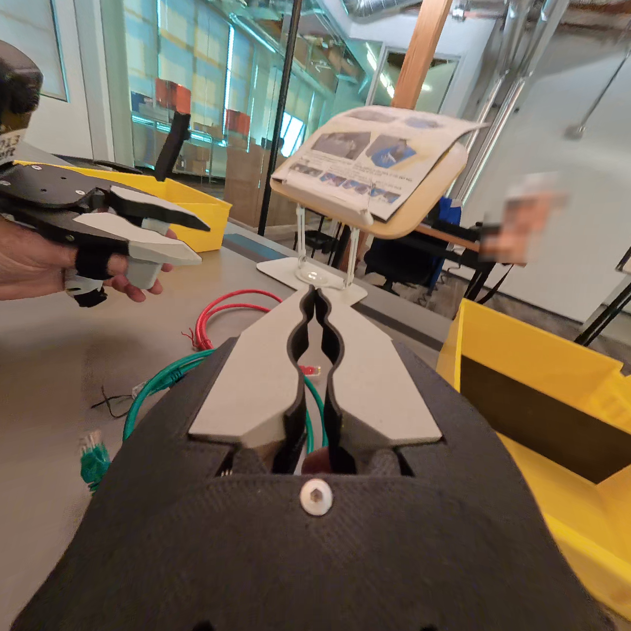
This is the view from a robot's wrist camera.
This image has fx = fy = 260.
the point at [101, 409] camera range: 22 cm
the point at [281, 108] → the green plug seen at [94, 457] length: 206 cm
the green plug seen at [94, 457] distance to camera: 16 cm
the point at [505, 44] camera range: 267 cm
